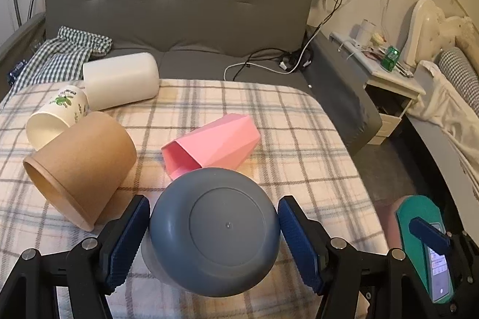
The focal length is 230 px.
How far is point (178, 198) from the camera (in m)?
0.098
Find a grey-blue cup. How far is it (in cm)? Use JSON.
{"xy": [218, 234], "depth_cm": 9.2}
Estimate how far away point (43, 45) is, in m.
0.616
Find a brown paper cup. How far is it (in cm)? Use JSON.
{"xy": [83, 168], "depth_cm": 15.4}
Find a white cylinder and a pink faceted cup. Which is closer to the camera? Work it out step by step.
White cylinder: at (121, 80), depth ~ 26.8 cm
Pink faceted cup: at (214, 144), depth ~ 20.6 cm
Comparison: 20.6 < 26.8
Closer to the camera: pink faceted cup
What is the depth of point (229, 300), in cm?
16.2
